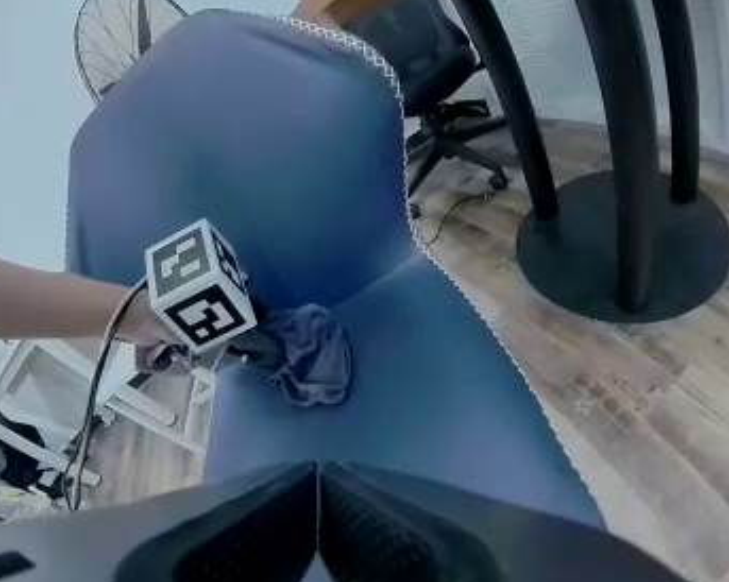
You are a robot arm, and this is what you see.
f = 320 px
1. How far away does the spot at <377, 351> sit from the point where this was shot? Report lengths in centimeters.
33.9 cm
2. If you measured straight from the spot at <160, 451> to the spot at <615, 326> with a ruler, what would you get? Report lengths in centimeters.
163.6 cm
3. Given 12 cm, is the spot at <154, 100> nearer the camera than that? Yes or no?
no
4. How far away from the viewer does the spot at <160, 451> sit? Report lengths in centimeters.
114.0 cm
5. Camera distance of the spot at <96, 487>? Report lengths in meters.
1.205 m
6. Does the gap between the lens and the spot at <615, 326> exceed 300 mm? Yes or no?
yes
